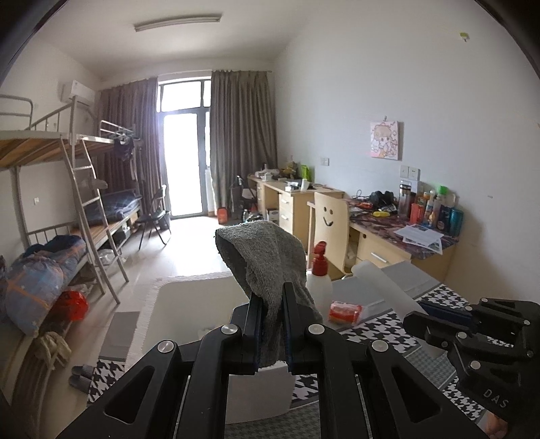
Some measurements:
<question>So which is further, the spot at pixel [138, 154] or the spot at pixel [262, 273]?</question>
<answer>the spot at pixel [138, 154]</answer>
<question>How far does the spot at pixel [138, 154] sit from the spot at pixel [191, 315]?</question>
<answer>3.487 meters</answer>
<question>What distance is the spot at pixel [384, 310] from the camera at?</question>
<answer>0.426 meters</answer>
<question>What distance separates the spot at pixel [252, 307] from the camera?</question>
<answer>0.096 meters</answer>
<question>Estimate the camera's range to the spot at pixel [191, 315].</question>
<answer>0.297 meters</answer>
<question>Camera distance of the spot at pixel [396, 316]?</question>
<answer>0.399 meters</answer>
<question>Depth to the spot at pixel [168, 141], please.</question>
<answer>3.115 meters</answer>
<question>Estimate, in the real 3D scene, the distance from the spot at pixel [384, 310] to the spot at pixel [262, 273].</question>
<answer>0.456 meters</answer>
